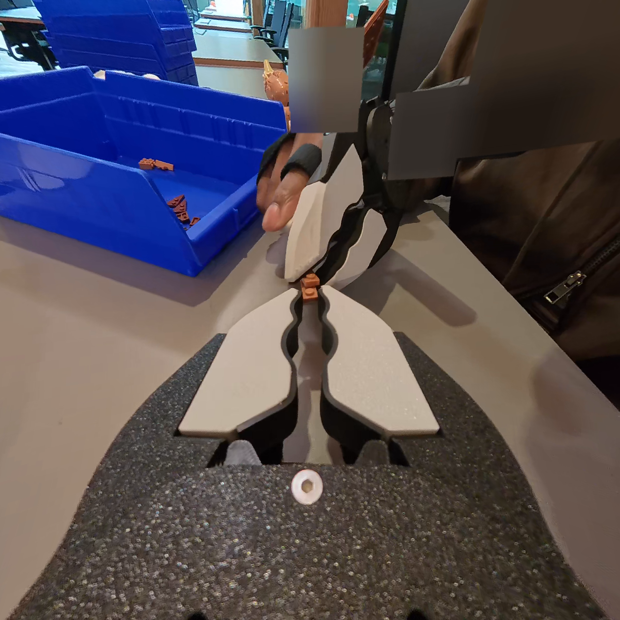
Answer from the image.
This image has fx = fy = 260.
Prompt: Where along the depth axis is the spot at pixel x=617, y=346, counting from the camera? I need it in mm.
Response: 191 millimetres

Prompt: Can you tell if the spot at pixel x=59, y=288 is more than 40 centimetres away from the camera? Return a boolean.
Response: False

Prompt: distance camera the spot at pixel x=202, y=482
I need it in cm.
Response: 5.0 centimetres

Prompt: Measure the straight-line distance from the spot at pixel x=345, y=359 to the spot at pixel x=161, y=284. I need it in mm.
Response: 221 millimetres

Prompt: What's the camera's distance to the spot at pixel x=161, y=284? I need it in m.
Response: 0.242 metres

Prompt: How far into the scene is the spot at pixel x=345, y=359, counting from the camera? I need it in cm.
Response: 8.4 centimetres

